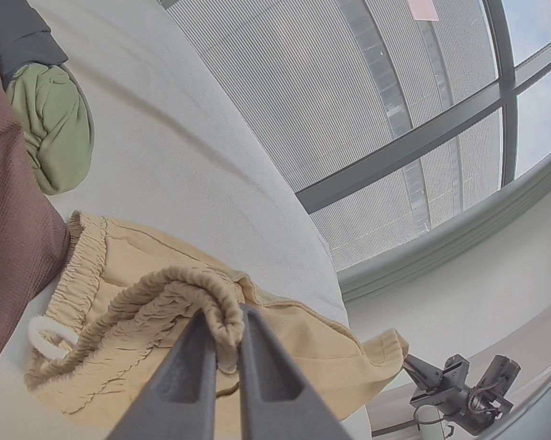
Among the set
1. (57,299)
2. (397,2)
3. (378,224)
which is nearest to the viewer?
(57,299)

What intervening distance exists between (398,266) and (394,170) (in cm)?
83.9

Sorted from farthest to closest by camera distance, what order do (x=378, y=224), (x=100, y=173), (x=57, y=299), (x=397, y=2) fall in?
(x=378, y=224) > (x=397, y=2) > (x=100, y=173) > (x=57, y=299)

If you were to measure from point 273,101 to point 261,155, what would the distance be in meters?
0.421

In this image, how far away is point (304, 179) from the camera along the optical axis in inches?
62.53

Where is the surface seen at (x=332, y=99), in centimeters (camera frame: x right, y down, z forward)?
(34.1, -66.2, 128.9)

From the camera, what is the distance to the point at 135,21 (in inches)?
16.35

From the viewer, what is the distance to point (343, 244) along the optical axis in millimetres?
1819

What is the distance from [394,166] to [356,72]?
56.9 cm

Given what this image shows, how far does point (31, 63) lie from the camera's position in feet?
0.389

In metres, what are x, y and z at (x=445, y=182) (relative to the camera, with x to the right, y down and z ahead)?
(1.216, -0.224, 1.618)

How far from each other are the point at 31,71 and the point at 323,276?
116.1 centimetres

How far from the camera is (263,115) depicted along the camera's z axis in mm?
1303

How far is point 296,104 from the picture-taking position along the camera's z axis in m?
1.287

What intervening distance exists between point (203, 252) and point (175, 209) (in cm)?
7.3

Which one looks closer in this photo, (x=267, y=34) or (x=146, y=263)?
(x=146, y=263)

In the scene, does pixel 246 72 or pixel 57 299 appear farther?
pixel 246 72

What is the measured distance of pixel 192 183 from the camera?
403 mm

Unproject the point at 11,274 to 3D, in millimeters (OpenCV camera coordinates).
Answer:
(-165, 45, 103)

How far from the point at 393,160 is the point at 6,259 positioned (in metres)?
1.594

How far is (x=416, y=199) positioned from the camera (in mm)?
1691

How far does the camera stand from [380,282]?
1.971 m

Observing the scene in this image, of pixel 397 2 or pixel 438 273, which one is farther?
pixel 438 273
